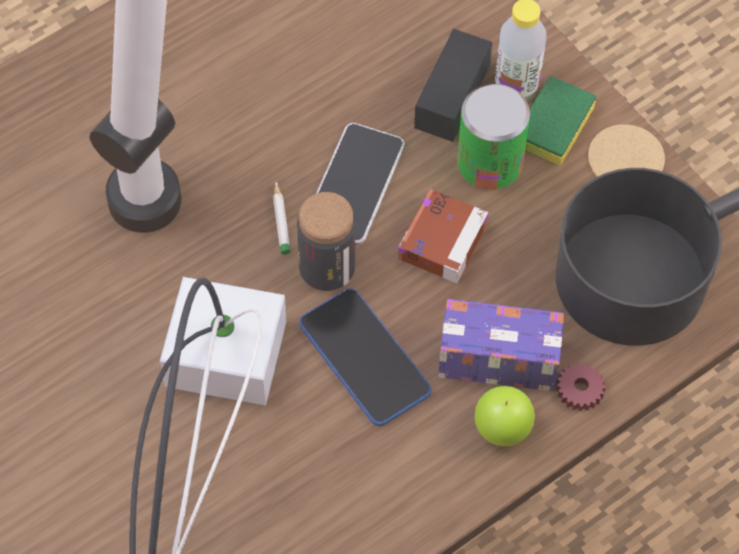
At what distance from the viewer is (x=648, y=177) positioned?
219.0cm

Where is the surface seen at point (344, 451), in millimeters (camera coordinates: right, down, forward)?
(-27, 183, 2122)

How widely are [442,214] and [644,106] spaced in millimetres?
997

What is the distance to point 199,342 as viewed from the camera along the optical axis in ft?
6.917

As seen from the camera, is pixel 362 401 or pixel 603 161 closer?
pixel 362 401

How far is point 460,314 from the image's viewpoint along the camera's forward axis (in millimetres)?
2126

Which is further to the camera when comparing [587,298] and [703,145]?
[703,145]

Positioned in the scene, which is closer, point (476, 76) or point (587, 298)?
point (587, 298)

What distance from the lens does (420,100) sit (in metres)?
2.276

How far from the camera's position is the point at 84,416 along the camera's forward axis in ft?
7.016

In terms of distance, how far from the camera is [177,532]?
1.902m

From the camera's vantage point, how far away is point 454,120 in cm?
226.6

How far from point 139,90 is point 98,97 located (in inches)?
13.33

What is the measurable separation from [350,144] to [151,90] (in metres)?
0.341

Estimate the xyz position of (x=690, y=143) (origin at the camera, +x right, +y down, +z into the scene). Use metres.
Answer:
(0.493, -0.205, 3.111)

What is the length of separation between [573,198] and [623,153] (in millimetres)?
163

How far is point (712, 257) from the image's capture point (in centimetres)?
217.0
